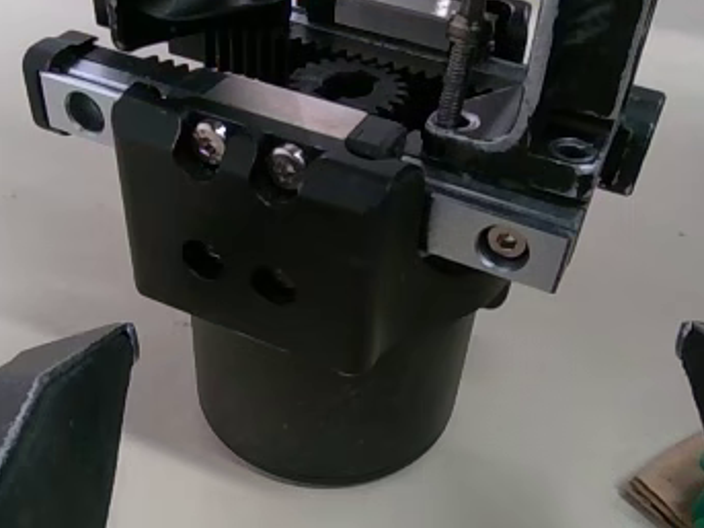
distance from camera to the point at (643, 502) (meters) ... 0.129
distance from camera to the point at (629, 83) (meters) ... 0.088
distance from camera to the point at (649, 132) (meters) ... 0.105
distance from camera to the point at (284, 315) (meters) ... 0.100
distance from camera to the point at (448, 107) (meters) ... 0.094
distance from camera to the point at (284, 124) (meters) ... 0.092
